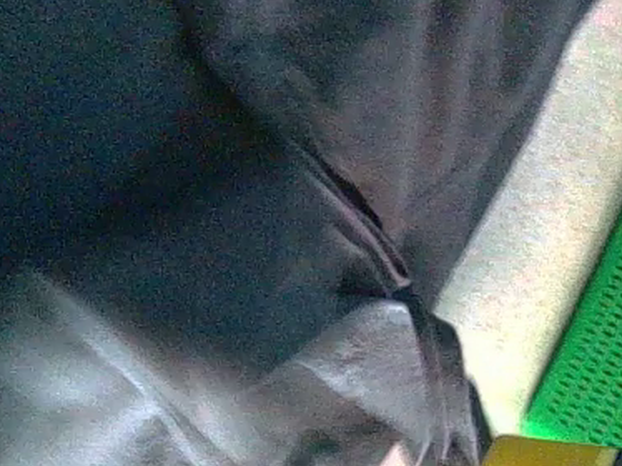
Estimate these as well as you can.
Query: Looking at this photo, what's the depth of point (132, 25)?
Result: approx. 0.146 m
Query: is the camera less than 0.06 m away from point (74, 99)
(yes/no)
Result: no
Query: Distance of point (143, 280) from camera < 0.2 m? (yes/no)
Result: yes
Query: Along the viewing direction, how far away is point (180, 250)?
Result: approx. 0.152 m
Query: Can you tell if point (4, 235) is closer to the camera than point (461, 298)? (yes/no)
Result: yes
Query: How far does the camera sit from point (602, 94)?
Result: approx. 0.374 m
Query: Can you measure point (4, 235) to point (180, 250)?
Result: approx. 0.038 m
